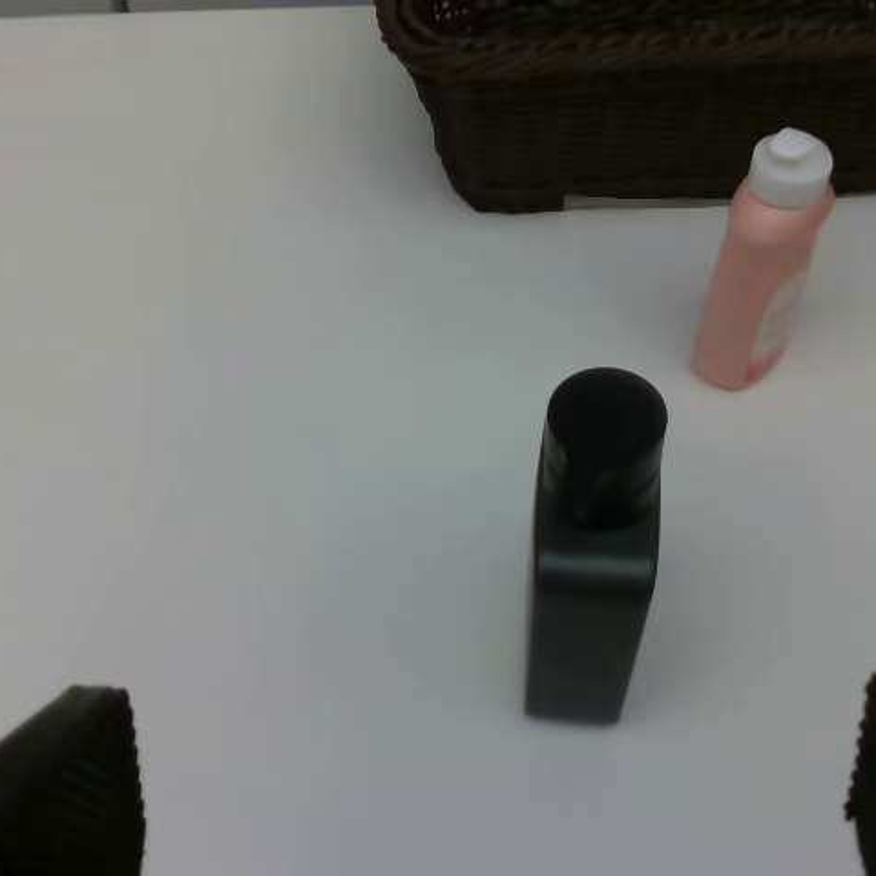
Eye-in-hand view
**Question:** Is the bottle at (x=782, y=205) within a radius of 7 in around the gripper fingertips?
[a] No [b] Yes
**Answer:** a

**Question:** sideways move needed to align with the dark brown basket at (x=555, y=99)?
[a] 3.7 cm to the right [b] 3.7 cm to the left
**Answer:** a

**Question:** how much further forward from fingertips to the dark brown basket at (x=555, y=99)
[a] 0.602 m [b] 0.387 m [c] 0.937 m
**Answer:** b

